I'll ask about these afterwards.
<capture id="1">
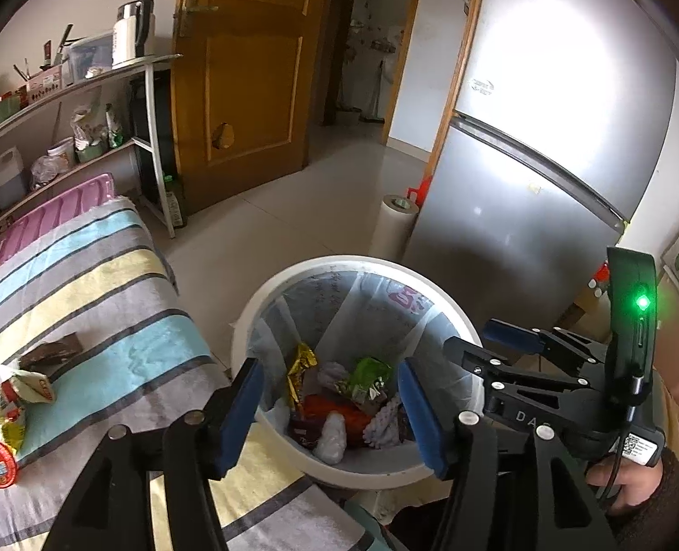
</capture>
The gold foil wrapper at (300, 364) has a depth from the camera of 353 mm.
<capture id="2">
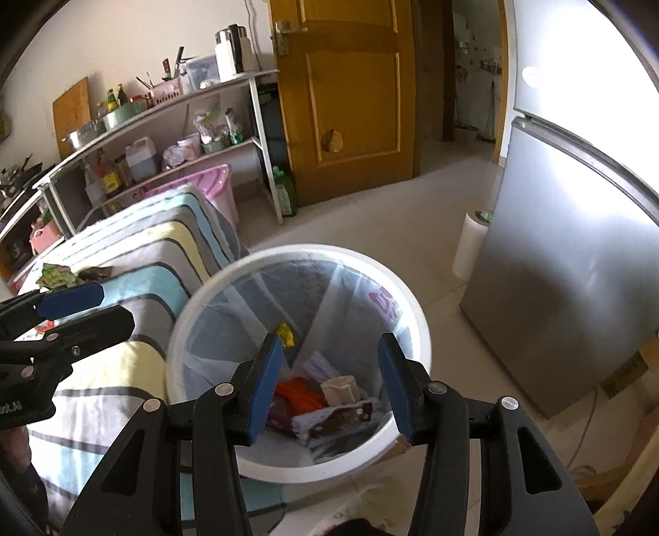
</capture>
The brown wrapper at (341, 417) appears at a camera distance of 248 mm.
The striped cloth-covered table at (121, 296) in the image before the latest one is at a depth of 183 mm.
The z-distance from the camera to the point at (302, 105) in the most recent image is 967 mm.
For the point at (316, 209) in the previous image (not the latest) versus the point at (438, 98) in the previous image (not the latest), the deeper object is the point at (438, 98) in the previous image (not the latest).
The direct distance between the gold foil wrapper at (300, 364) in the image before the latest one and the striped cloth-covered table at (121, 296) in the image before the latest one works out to 238 mm.
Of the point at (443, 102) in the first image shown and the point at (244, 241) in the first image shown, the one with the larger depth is the point at (443, 102) in the first image shown.
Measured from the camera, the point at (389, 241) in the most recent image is 1058 mm away.
